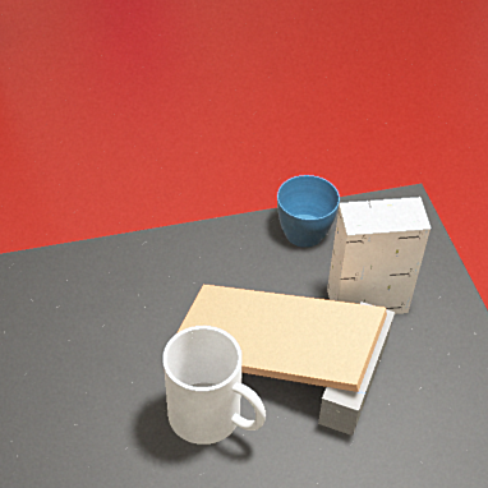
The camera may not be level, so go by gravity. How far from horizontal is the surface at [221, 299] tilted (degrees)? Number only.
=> 16
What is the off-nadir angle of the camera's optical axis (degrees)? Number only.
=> 42
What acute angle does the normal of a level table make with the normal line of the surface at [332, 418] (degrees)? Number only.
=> 90
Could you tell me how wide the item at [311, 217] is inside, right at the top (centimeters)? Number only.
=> 7
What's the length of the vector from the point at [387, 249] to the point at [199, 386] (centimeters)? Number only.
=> 25
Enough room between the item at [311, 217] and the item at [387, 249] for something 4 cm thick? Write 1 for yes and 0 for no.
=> 1
